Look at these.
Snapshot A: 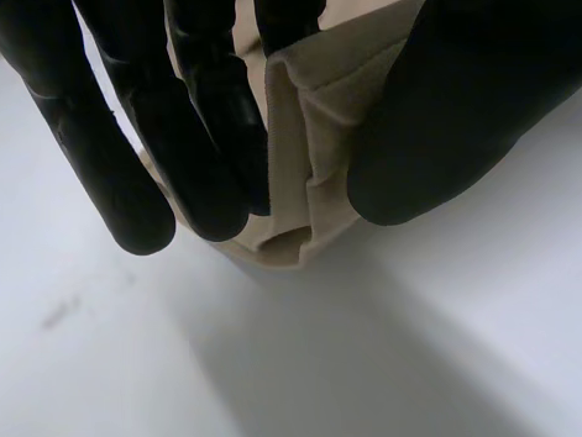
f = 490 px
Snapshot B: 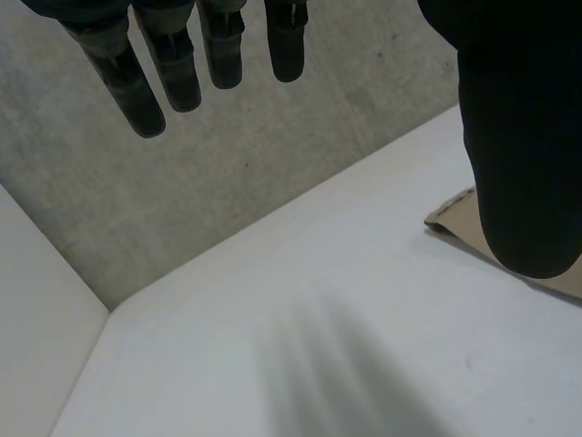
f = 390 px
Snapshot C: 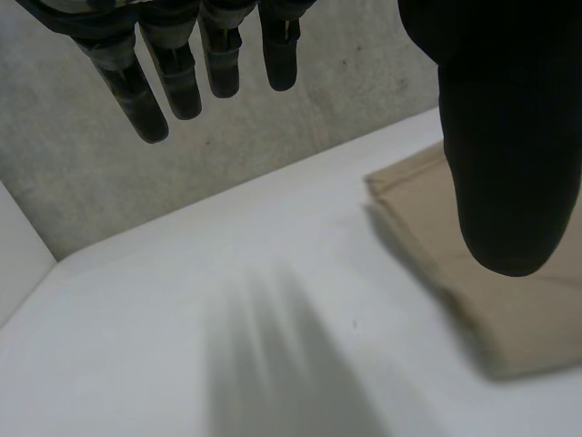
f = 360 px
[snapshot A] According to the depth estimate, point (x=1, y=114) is 540 millimeters from the camera.
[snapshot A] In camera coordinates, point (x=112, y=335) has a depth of 262 millimeters.
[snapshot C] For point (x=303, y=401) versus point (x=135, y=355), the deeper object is point (x=135, y=355).
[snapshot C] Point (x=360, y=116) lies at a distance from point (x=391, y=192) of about 372 millimeters.
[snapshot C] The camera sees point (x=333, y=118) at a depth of 733 millimeters.
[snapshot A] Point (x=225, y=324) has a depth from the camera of 239 millimeters.
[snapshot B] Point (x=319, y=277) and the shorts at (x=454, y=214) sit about 156 millimeters from each other.
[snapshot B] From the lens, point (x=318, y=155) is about 722 millimeters away.
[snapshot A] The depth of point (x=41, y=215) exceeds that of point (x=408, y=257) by 134 millimeters.
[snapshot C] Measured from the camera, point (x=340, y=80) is 713 millimeters away.
